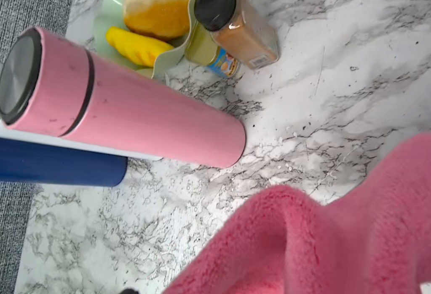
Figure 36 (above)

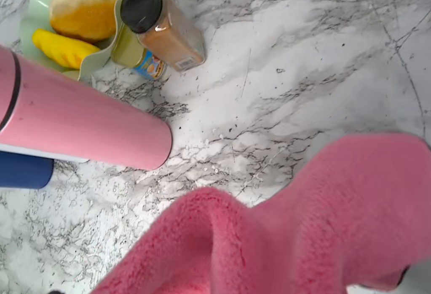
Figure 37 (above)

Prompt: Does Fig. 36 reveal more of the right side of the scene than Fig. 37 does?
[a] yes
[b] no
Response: b

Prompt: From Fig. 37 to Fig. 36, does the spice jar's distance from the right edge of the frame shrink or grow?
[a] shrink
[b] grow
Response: a

